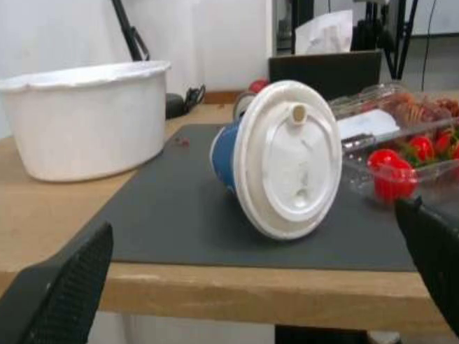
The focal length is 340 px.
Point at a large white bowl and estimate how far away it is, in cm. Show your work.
Pixel: (84, 122)
Edge pixels: (13, 132), (164, 113)
Size in the image = sqrt((164 - 13)^2 + (132 - 113)^2) = 152 px
True size: about 17.9 cm
Distance from the camera = focal length * true size / size in the image = 340 * 17.9 / 152 = 40.0 cm
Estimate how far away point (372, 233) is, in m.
0.26
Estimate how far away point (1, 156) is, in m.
0.54
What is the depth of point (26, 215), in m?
0.34
